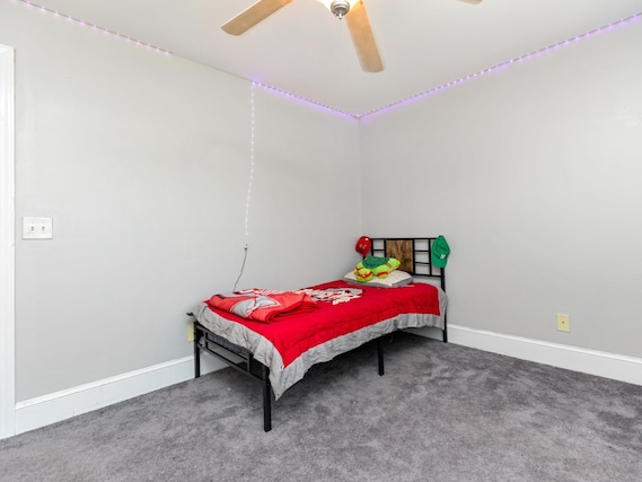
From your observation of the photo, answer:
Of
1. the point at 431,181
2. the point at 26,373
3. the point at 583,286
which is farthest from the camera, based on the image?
the point at 431,181

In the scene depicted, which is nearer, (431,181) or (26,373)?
(26,373)

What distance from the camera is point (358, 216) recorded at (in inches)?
147

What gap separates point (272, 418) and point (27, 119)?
214cm

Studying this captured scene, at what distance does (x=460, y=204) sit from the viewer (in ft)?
9.53

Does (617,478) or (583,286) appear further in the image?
(583,286)

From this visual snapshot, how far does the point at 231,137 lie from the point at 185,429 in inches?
81.1

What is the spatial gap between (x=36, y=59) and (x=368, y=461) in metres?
2.75

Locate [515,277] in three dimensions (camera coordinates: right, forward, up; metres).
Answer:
(1.59, 2.60, -0.29)

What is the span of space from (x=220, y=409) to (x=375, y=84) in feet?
9.10

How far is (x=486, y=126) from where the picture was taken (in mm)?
2729

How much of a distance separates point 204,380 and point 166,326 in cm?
47

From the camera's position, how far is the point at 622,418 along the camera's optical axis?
168cm

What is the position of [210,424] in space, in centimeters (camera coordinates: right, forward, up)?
(-60, 181, -100)

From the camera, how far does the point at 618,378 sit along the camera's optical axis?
82.8 inches

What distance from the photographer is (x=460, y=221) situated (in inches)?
115

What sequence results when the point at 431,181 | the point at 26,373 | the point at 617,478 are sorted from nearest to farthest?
1. the point at 617,478
2. the point at 26,373
3. the point at 431,181

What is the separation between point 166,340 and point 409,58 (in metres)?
2.72

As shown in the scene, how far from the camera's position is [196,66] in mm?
2507

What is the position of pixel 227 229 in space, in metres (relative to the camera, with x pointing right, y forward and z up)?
(-0.74, 2.64, 0.09)

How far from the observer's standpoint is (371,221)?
3642mm

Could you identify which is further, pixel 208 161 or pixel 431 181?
pixel 431 181

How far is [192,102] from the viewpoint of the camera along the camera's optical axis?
8.15ft
